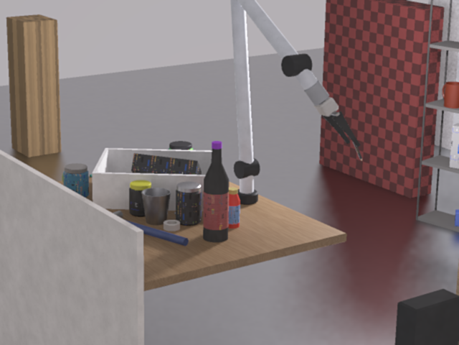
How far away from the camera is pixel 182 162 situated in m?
3.622

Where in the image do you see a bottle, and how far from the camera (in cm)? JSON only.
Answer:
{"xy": [216, 198], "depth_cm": 325.4}

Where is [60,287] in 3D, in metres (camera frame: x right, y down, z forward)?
(-0.521, 0.353, 3.385)

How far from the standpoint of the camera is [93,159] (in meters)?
6.288

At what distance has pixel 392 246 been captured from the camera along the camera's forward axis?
5016 mm

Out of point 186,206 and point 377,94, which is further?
point 377,94

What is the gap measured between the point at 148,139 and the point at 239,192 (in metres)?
3.145

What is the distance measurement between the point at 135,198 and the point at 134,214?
0.056 meters

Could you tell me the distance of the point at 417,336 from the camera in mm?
2324

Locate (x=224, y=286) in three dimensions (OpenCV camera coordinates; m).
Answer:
(-0.019, 0.470, 4.542)

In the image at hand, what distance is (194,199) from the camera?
340.6 cm

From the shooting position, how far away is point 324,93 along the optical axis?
10.236ft

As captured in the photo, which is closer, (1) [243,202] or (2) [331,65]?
(1) [243,202]

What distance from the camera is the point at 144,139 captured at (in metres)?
6.724

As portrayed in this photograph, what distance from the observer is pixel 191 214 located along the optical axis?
3416 millimetres

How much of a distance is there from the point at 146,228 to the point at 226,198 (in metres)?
0.268

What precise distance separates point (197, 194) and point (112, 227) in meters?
0.444

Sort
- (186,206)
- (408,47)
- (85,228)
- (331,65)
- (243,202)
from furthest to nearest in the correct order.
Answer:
(331,65)
(408,47)
(243,202)
(186,206)
(85,228)
